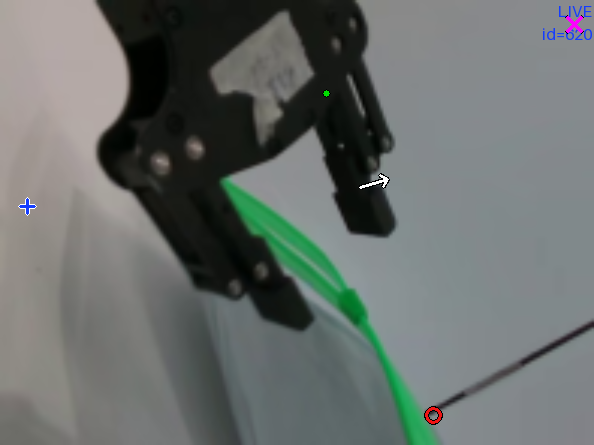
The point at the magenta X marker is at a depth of 430 mm.
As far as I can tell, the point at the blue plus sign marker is 333 mm from the camera.
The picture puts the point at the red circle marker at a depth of 425 mm.
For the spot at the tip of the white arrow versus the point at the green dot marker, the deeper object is the spot at the tip of the white arrow.
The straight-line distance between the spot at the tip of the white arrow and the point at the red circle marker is 190 mm.
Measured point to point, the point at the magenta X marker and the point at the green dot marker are 394 mm apart.
